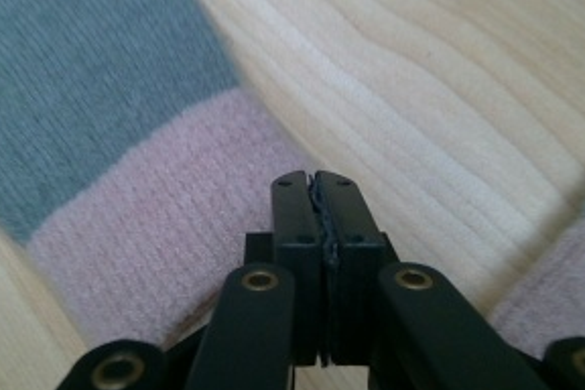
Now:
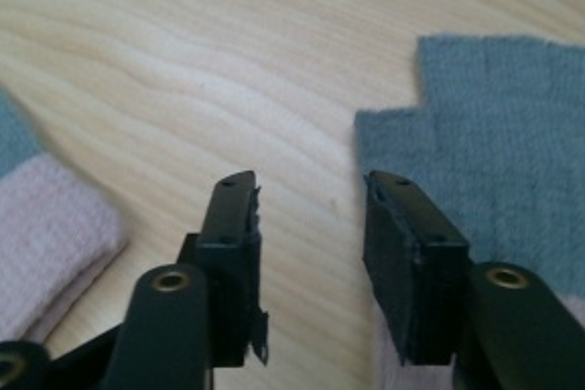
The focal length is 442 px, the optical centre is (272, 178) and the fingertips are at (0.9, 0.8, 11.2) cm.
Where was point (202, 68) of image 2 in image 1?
[432, 31]
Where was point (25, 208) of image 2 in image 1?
[223, 150]
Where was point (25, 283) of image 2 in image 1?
[218, 242]
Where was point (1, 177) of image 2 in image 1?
[193, 103]
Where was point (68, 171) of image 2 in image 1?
[270, 118]
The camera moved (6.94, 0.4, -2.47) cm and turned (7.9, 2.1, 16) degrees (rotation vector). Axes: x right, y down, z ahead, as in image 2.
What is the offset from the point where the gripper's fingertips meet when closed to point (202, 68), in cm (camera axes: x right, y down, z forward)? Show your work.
In image 1: (432, 31)
Lens distortion: small
With the camera's turn undone = (432, 31) rotated by (-7.9, -2.1, -16) degrees = (372, 63)
Disparity in x = 372 - 202 = 170 px
Pixels from centre = 372 - 272 = 100 px
Depth = (focal length × move right - pixels from centre × move ahead) / disparity = (442 × 6.94 - 100 × (-2.47)) / 170 = (3067.48 - (-247)) / 170 = 3314.48 / 170 = 19.5 cm
Right of the camera = (x - centre x) × depth / focal length = (202 - 272) × 19.5 / 442 = -3.1 cm
Down from the camera = (y - centre y) × depth / focal length = (68 - 178) × 19.5 / 442 = -4.9 cm
Offset = (right, down, depth) - fingertips = (-3.1, -4.9, 19.5) - (0.9, 0.8, 11.2) = (-4.0, -5.7, 8.3) cm
Between the fingers? no
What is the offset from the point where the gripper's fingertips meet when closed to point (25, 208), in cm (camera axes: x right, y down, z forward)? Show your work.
In image 1: (223, 150)
Lens distortion: small
With the camera's turn undone = (223, 150) rotated by (-7.9, -2.1, -16) degrees = (209, 227)
Disparity in x = 209 - 25 = 184 px
Pixels from centre = 209 - 272 = -63 px
Depth = (focal length × move right - pixels from centre × move ahead) / disparity = (442 × 6.94 - (-63) × (-2.47)) / 184 = (3067.48 - 155.61) / 184 = 2911.87 / 184 = 15.8 cm
Right of the camera = (x - centre x) × depth / focal length = (25 - 272) × 15.8 / 442 = -8.8 cm
Down from the camera = (y - centre y) × depth / focal length = (208 - 178) × 15.8 / 442 = 1.1 cm
Offset = (right, down, depth) - fingertips = (-8.8, 1.1, 15.8) - (0.9, 0.8, 11.2) = (-9.7, 0.3, 4.6) cm
Between the fingers? no
